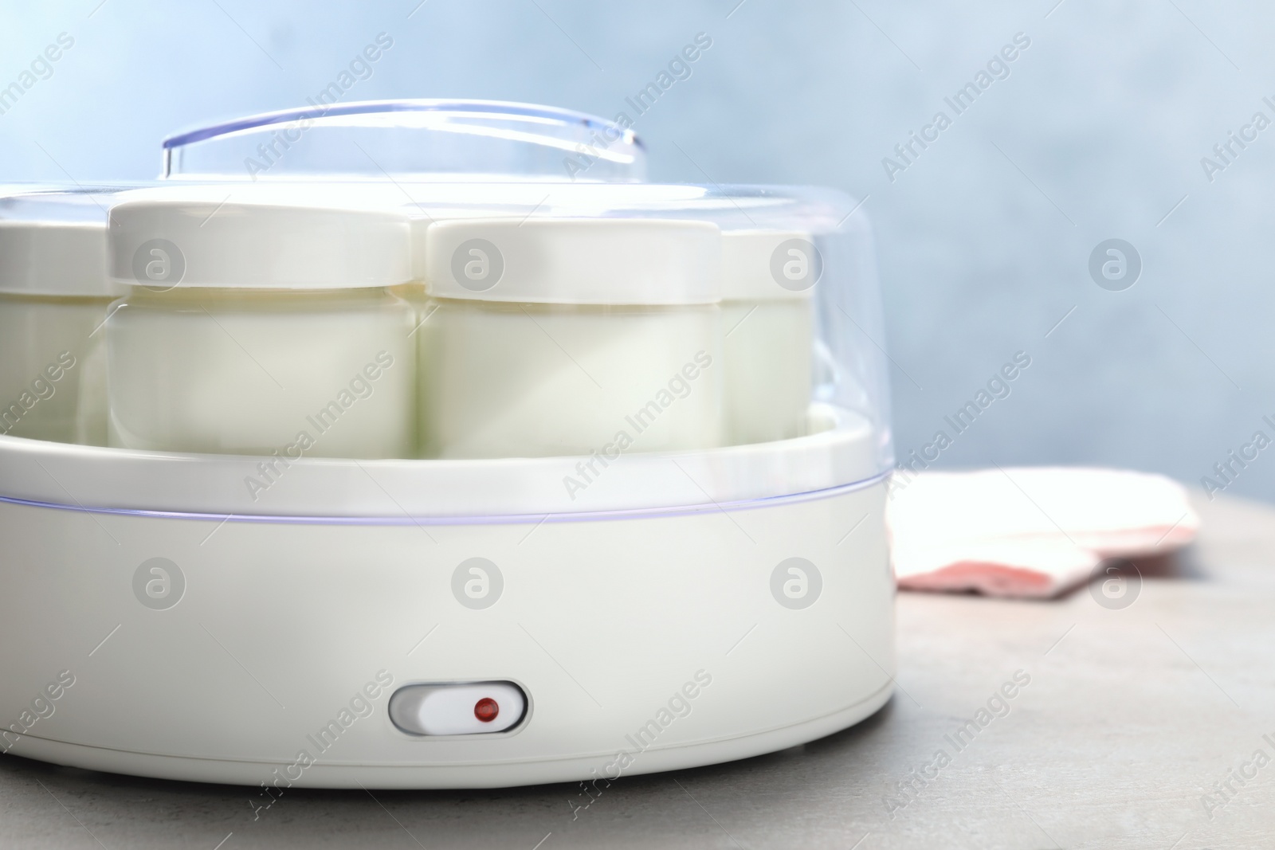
(1) How long does the power switch measure from end to end, in metres?
Solution: 0.029
(2) Estimate, in the real 3D scene, the distance from the folded cloth seen at [1029, 525] to the jar lid seen at [573, 261]. Answer in metres.
Solution: 0.326
(3) What's the 3D distance the white jar lid seen at [256, 240] to the glass jar seen at [260, 327], in metres?
Solution: 0.018
